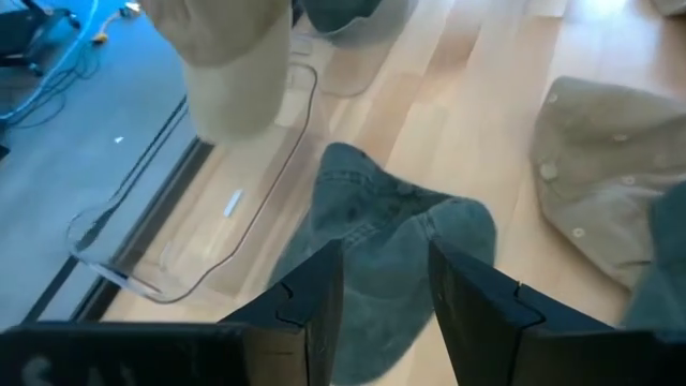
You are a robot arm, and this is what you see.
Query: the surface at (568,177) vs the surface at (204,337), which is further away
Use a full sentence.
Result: Of the pair the surface at (568,177) and the surface at (204,337), the one farther out is the surface at (568,177).
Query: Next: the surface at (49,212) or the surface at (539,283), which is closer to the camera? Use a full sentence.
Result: The nearer to the camera, of the surface at (49,212) and the surface at (539,283), is the surface at (539,283).
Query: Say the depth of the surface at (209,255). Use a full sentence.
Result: The distance between the camera and the surface at (209,255) comes out to 15.4 inches.
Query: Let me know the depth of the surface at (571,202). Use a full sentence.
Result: Judging by eye, the surface at (571,202) is 11.9 inches from the camera.
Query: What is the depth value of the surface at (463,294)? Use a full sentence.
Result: The estimated depth of the surface at (463,294) from the camera is 3.0 inches.
